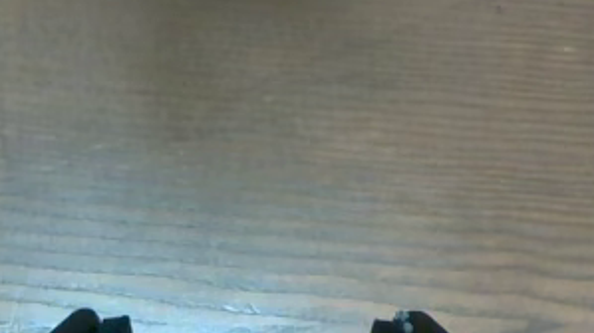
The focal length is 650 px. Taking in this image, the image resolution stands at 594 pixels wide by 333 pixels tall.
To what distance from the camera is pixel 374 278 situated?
29.2 cm

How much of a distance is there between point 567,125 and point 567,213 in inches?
1.60

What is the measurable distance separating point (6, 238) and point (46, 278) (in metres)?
0.023

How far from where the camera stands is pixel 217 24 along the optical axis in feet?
0.906

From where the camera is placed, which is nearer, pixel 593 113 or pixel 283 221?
pixel 283 221

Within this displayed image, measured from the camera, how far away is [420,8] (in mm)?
295

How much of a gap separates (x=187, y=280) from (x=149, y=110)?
0.244ft

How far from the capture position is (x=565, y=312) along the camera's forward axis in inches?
12.22

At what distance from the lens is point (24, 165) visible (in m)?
0.261

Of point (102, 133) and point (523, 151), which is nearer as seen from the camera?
point (102, 133)

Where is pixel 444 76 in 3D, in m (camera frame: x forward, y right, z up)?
(0.297, 0.066, 0.042)

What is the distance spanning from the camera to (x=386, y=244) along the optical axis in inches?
11.53

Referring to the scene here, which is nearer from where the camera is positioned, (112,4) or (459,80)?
(112,4)

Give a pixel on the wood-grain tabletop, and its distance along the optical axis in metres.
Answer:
(205, 62), 0.276 metres

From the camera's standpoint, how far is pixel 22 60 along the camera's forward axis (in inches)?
10.24

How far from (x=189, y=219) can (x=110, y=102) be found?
2.37 inches

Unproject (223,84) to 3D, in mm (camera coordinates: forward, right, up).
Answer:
(277, -32, 36)

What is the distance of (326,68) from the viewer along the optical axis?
28.6 cm
